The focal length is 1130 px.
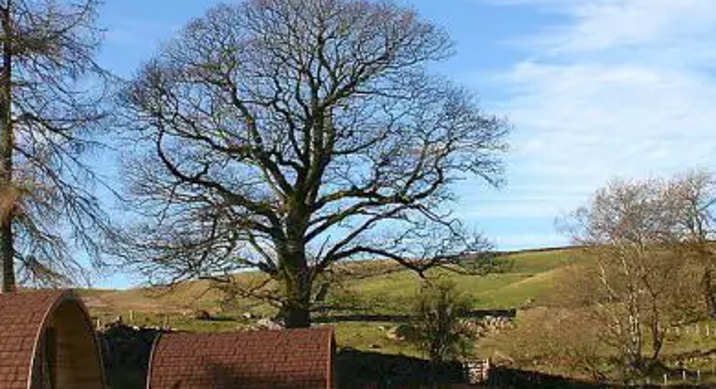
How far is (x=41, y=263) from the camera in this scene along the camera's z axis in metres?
34.1

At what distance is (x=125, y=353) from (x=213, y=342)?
36.0 ft

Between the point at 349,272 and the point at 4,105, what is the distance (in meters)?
15.4

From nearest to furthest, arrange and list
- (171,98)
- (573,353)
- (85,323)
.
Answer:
(85,323) < (171,98) < (573,353)

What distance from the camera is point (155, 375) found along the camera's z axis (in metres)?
31.9

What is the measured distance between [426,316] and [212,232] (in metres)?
13.3

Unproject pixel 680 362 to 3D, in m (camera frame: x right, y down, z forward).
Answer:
(18.06, 9.43, 62.83)

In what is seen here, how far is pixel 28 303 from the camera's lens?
985 inches

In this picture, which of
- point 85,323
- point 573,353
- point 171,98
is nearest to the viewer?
point 85,323

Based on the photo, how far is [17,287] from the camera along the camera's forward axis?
34.8 meters

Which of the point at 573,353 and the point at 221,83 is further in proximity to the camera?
the point at 573,353

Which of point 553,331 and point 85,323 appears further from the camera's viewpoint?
point 553,331

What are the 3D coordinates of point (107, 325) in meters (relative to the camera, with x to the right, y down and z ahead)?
(-9.95, 5.22, 45.91)

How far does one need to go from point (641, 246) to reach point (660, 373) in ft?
31.9

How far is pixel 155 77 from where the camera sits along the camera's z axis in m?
42.8

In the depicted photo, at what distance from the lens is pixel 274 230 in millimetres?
43296

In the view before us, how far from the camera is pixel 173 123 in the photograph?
1679 inches

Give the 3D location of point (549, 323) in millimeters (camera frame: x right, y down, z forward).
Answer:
(9106, 6146, 53482)

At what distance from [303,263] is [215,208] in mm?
4033

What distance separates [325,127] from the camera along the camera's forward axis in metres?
44.0

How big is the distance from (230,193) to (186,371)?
11.9 meters

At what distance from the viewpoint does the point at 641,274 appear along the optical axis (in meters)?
52.0
